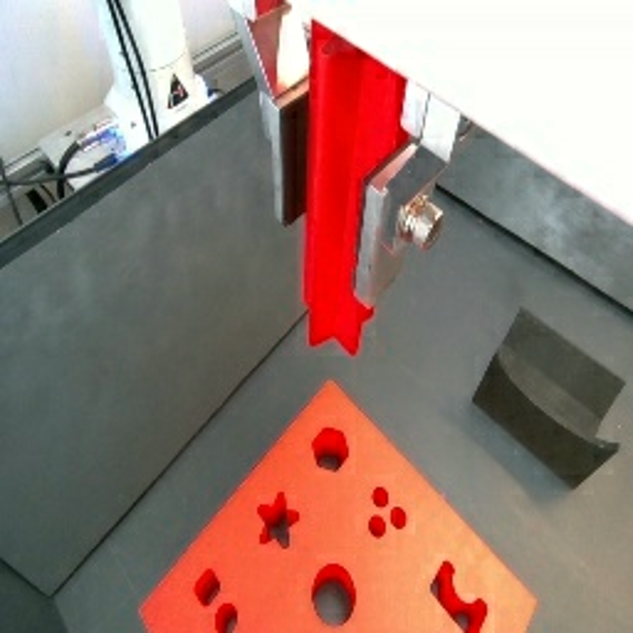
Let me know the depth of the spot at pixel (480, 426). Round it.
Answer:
About 44 cm
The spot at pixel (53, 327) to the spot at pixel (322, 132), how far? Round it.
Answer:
About 34 cm
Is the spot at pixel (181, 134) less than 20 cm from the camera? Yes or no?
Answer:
No
